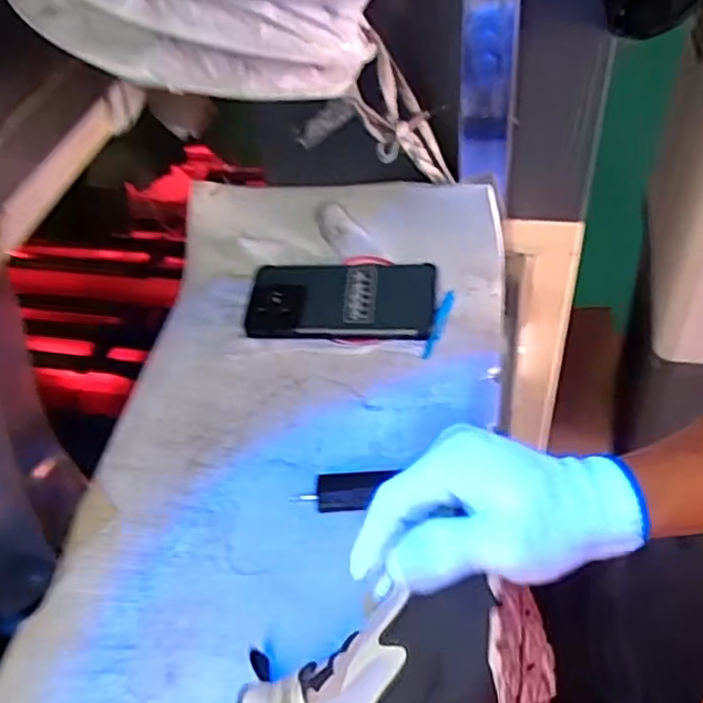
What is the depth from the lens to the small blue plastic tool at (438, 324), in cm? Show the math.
Opposite edges: (451, 290), (425, 359)
True size across the view ≈ 6.2 cm
Apparent size = √((451 - 425)² + (359 - 290)²) = 74 px
Focal length ≈ 720 px
Distance = focal length · true size / apparent size = 720 · 6.2 / 74 = 60.3 cm
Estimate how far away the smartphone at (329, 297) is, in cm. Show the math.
Opposite edges: (248, 301), (436, 301)
True size across the view ≈ 16.5 cm
Apparent size = 436 - 248 = 188 px
Distance = focal length · true size / apparent size = 720 · 16.5 / 188 = 63.2 cm
